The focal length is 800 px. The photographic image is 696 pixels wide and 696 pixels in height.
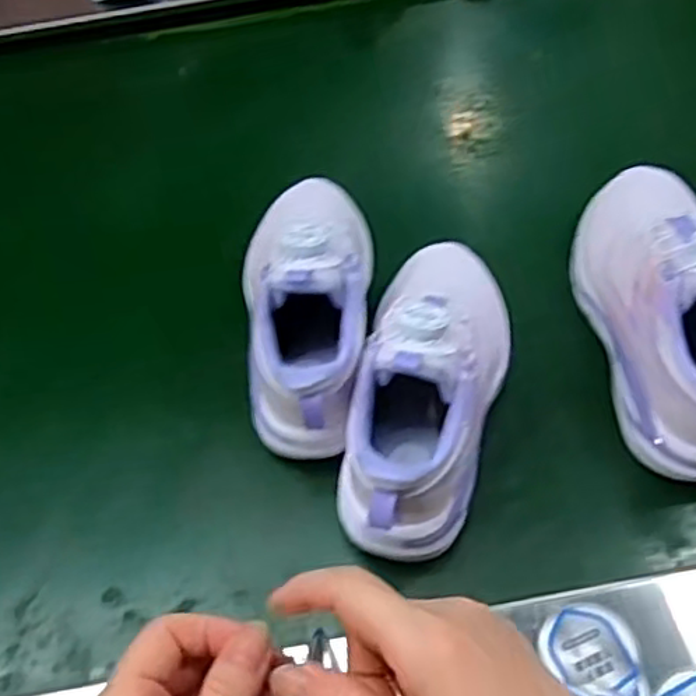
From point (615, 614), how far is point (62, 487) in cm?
33.2

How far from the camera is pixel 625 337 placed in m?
0.493

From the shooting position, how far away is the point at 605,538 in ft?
1.558

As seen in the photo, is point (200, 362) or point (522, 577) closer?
point (522, 577)

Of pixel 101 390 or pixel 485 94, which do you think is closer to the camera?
pixel 101 390

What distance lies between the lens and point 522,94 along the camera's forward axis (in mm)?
764

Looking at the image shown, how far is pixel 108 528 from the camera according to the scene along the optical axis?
48.5 cm

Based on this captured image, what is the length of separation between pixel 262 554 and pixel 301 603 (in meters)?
0.167

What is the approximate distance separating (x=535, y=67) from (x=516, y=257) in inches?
7.06

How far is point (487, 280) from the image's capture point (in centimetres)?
52.8

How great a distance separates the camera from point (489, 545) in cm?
47.6

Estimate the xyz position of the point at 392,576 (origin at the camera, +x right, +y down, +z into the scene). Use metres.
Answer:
(0.025, 0.131, 0.465)

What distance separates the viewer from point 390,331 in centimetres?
43.9

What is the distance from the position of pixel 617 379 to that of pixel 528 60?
383mm

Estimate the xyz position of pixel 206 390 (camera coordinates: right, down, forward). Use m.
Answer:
(-0.099, 0.030, 0.551)

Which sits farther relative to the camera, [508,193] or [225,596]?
[508,193]

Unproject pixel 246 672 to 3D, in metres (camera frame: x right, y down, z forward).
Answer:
(-0.039, 0.124, 0.306)

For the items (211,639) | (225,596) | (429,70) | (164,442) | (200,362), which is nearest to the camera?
(211,639)

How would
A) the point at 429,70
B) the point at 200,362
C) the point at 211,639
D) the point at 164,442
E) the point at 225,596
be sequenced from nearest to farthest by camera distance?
1. the point at 211,639
2. the point at 225,596
3. the point at 164,442
4. the point at 200,362
5. the point at 429,70

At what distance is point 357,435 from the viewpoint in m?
0.434

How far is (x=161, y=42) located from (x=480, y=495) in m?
0.504

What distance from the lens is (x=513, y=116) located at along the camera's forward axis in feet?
2.500

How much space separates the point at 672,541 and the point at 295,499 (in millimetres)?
222
